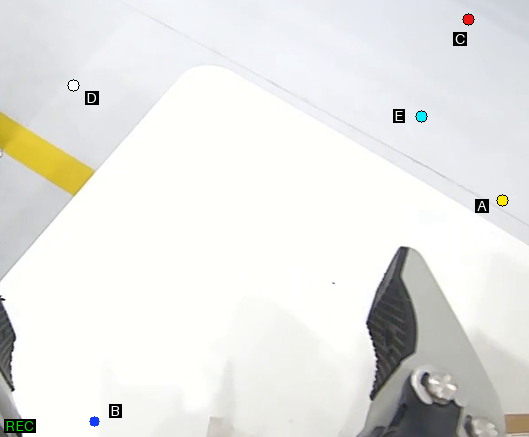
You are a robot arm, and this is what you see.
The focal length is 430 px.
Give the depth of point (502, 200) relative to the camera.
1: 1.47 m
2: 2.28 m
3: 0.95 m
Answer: 1
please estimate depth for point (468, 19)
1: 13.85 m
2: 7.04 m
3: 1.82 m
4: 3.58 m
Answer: 3
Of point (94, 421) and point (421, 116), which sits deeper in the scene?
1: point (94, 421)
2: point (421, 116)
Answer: 2
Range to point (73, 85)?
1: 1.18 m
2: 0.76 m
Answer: 1
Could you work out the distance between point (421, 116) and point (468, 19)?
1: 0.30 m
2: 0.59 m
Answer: 2
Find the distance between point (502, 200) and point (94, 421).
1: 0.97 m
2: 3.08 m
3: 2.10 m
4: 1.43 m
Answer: 4
